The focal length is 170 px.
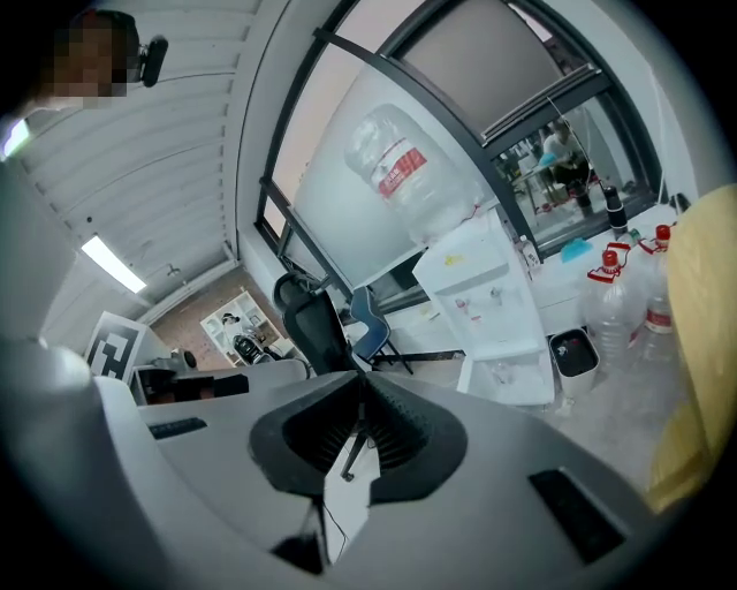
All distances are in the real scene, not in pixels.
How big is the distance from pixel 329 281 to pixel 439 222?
1769mm

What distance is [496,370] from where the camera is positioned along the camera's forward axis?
619 mm

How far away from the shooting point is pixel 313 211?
1678 millimetres

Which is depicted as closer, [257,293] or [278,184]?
[278,184]

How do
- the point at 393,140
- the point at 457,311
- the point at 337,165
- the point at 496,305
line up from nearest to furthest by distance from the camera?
the point at 393,140 → the point at 496,305 → the point at 457,311 → the point at 337,165

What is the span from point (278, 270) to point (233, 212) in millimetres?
1076

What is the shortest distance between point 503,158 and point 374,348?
4.645ft

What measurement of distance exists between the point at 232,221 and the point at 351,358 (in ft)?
8.88

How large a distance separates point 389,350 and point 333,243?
4.027ft

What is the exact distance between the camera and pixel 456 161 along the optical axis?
2.489 ft

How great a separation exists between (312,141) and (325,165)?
271 mm

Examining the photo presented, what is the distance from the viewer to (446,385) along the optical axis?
997mm

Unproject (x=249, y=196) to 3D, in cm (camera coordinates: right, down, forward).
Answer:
(-155.2, -124.0, 189.2)

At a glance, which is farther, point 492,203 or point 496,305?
point 492,203

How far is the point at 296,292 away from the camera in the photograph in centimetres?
73.7

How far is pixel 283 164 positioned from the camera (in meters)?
1.54

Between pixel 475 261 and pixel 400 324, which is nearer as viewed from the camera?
pixel 475 261

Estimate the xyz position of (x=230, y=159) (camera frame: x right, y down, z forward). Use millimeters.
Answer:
(-1438, -1385, 1300)

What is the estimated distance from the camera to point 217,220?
6.672ft

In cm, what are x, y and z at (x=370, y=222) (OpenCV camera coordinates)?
(3.7, -54.9, 137.6)

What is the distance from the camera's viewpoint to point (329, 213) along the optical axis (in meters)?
1.57

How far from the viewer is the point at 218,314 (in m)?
2.43

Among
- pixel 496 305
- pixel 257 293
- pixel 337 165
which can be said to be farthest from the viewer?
pixel 257 293

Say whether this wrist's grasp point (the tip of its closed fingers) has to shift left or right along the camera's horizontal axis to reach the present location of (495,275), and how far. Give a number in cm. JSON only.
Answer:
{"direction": "right", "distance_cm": 36.1}

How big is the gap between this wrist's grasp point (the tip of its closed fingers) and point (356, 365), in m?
0.77

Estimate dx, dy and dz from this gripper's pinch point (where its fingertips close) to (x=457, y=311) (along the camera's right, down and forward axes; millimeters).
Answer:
(324, 24, 446)

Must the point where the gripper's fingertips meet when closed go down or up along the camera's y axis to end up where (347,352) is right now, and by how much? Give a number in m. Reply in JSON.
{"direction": "down", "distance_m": 0.260}
